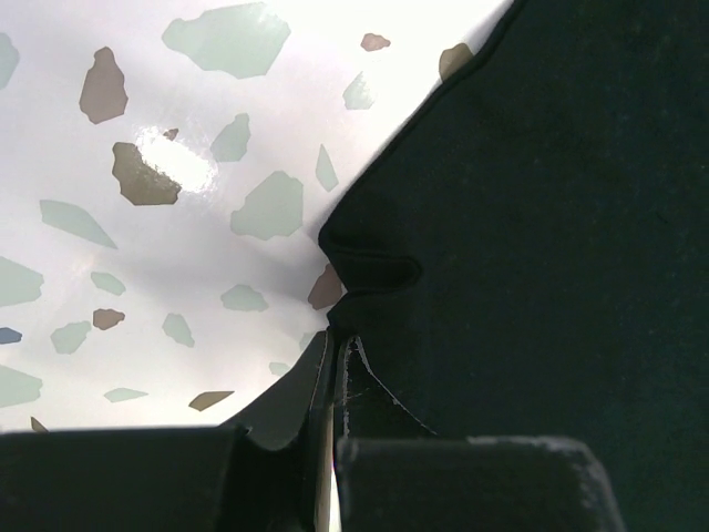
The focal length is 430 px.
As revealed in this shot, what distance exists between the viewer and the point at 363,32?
0.422 ft

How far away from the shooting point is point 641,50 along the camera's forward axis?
0.481 ft

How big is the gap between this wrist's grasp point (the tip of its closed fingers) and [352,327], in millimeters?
21

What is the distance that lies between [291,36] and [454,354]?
13.8 cm

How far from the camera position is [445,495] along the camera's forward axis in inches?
1.21

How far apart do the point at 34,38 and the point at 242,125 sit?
5.7 centimetres

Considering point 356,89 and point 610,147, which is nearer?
point 356,89

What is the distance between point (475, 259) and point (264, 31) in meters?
0.11

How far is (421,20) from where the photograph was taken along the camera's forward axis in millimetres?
130

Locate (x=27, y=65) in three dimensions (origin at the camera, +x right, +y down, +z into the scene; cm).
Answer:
(-9.2, -5.6, 11.8)

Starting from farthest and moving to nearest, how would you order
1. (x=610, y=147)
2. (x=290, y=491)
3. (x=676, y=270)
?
(x=676, y=270) → (x=610, y=147) → (x=290, y=491)

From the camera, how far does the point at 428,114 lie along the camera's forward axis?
0.14 m

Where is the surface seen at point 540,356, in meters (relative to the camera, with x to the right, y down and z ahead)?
(0.083, 0.040, 0.200)

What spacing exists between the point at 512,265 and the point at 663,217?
0.224 feet

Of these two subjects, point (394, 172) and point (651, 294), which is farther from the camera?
point (651, 294)

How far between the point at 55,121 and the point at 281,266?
8.0cm

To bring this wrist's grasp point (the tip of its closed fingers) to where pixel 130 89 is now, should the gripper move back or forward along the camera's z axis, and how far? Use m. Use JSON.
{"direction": "back", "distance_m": 0.024}

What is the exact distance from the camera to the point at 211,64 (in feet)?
0.41

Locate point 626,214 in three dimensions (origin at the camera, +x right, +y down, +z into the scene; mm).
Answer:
(109, -23, 176)

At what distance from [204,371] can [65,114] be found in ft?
0.33

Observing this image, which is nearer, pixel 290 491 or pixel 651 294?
pixel 290 491

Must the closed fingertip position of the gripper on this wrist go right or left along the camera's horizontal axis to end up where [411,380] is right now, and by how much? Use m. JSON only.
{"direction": "right", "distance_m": 0.030}

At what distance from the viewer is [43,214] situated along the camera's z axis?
0.14 meters

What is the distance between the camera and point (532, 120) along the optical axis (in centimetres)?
15.0

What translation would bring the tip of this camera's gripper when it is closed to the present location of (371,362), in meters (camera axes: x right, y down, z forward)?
(0.012, 0.014, 0.029)

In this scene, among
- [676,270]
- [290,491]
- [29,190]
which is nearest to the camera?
[290,491]

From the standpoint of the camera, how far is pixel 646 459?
249 millimetres
